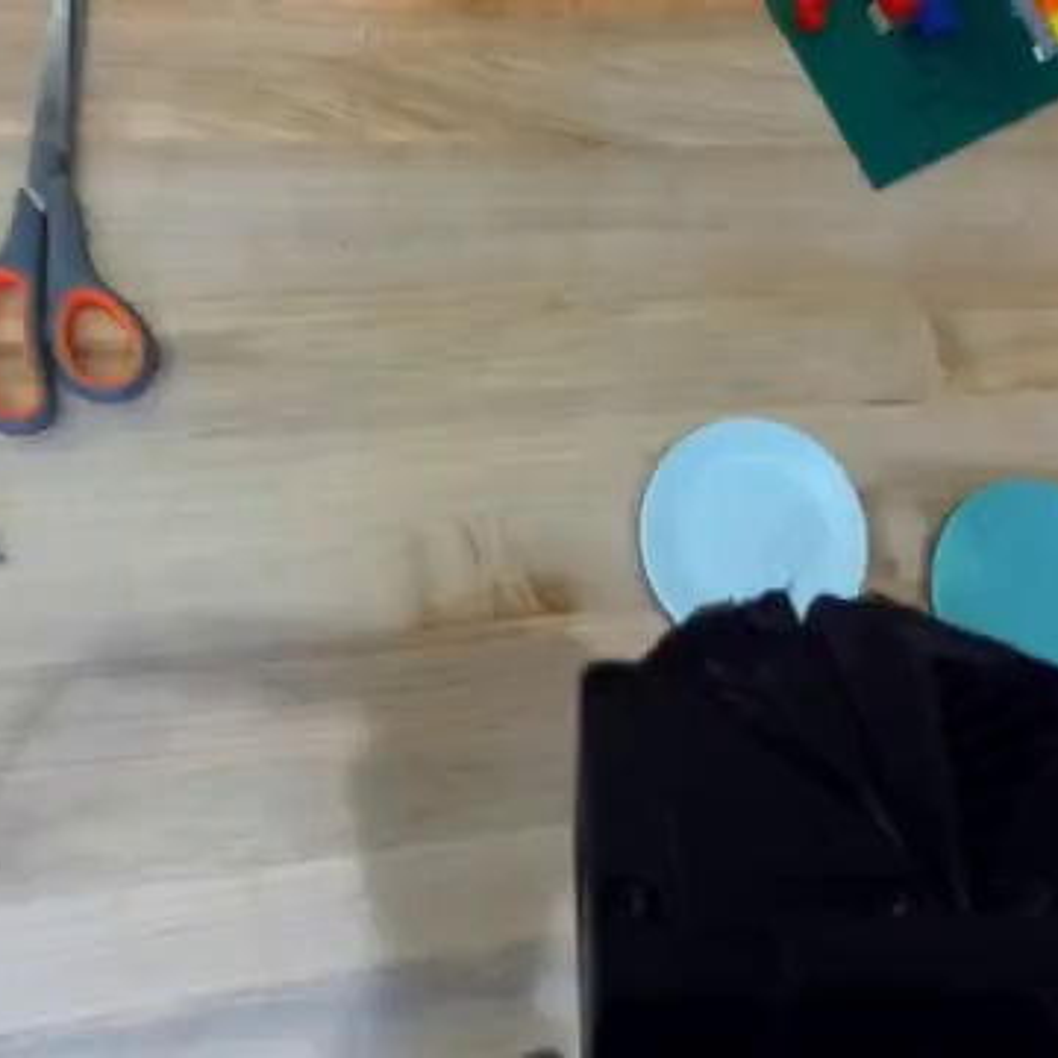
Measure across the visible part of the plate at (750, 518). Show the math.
Real span ≈ 11.1 cm
Opposite edges: (642, 525), (862, 510)
Span in pixels = sqrt((862 - 642)^2 + (525 - 510)^2) = 221 px
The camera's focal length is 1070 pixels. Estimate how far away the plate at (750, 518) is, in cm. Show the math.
Distance = focal length * real span / span in pixels = 1070 * 11.1 / 221 = 53.7 cm
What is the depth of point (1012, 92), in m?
0.59
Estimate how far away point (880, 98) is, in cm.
56.7
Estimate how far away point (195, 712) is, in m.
0.45
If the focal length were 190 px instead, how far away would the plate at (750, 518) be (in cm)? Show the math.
Distance = focal length * real span / span in pixels = 190 * 11.1 / 221 = 9.5 cm
